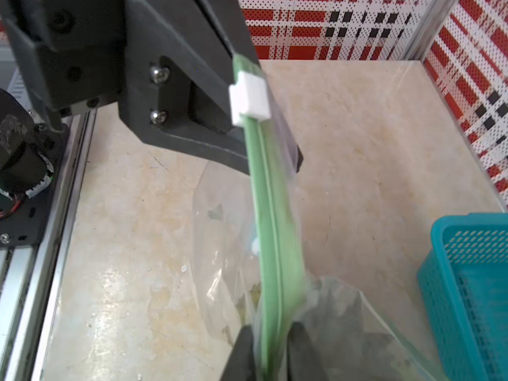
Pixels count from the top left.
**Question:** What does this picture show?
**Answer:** A black robotic gripper is close to a clear plastic bag with a green zip strip and a small white slider, above a pale tabletop.

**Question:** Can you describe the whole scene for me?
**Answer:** Black gripper parts reach in from the top and bottom around a see-through bag with a green strip and a white slider, over a pale, slightly marked surface. A teal plastic basket sits at the right, and metal rails with a black mechanical part run along the left. Red-and-white checked mesh panels line the back and the upper right.

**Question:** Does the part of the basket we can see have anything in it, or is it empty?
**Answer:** It looks empty.

**Question:** Report the distance the little white slider at 248,97 lies ahead of the fingertips along the gripper's heading. Answer in centimeters.
**Answer:** 3.1cm.

**Question:** Is the arm lined up on the little white slider at 248,97, give or take 4cm?
**Answer:** No.

